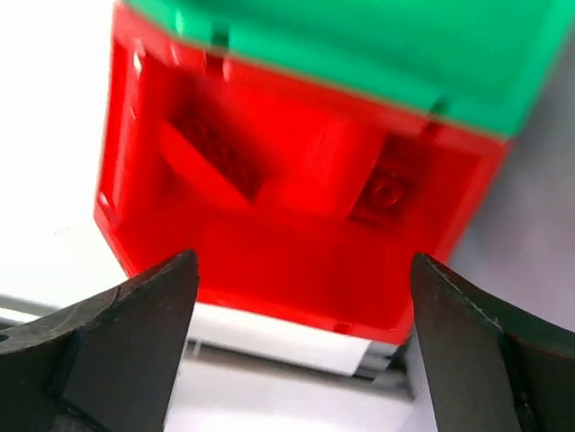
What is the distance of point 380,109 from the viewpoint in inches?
6.77

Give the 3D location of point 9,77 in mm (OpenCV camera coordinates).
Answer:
(-154, -77, 251)

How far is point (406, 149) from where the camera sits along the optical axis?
22.6 cm

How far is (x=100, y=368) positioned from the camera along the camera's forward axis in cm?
8.9

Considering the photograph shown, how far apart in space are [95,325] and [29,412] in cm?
2.1

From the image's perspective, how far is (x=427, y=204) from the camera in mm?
216

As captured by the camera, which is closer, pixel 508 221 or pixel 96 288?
pixel 508 221

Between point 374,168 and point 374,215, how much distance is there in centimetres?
2.7

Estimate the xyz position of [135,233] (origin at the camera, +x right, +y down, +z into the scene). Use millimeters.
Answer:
(-81, 9, 241)

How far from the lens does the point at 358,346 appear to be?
0.341 meters

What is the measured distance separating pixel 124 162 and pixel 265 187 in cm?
8.3

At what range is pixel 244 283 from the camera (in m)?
0.229

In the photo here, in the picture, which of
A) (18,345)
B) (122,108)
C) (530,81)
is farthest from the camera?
(122,108)

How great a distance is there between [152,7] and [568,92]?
0.231m

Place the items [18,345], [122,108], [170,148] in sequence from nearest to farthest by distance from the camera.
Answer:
[18,345] → [122,108] → [170,148]

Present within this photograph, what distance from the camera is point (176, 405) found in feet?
1.181

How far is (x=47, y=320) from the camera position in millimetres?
92

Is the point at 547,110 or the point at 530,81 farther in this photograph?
the point at 547,110

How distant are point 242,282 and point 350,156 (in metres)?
0.093

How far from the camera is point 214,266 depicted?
23.4 centimetres

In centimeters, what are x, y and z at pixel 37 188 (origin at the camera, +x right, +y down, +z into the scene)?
(-15.6, -1.7, 28.4)

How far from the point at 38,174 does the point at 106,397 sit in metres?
0.230
